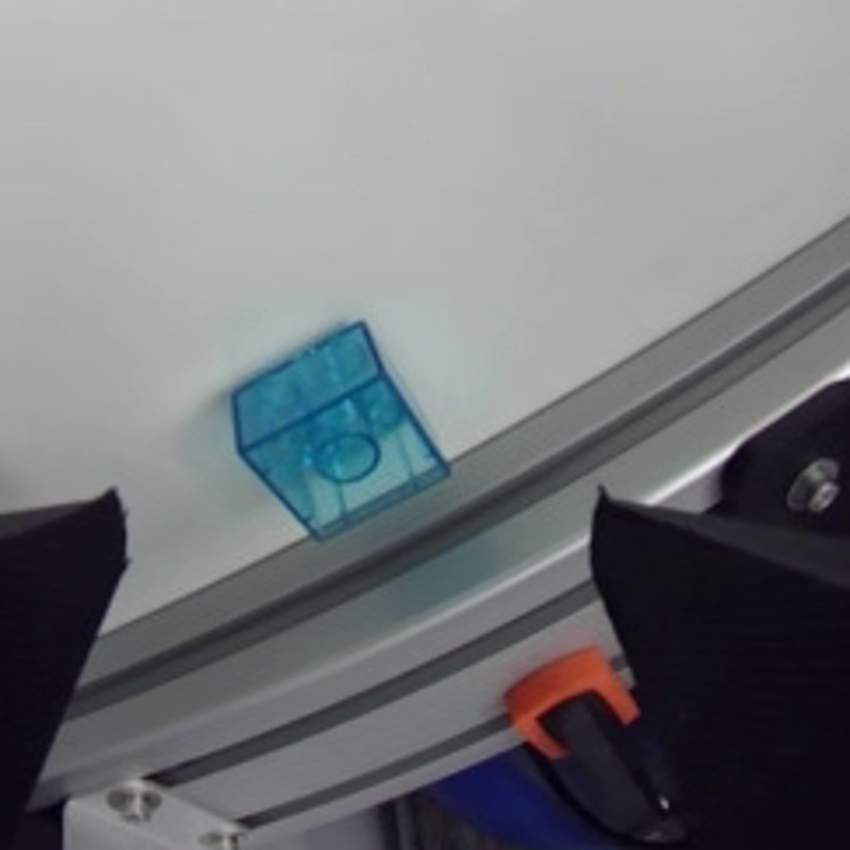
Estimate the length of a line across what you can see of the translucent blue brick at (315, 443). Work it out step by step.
Physical size ≈ 3.4 cm
Opposite edges: (259, 477), (404, 391)
Apparent size = √((404 − 259)² + (477 − 391)²) = 169 px
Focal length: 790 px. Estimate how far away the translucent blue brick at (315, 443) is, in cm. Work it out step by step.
Depth = focal length × physical size / apparent size = 790 × 3.4 / 169 = 15.9 cm
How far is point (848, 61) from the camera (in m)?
0.152
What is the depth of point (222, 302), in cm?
15.4
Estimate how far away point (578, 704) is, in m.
0.169
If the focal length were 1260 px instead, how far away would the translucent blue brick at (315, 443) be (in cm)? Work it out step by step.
Depth = focal length × physical size / apparent size = 1260 × 3.4 / 169 = 25.3 cm
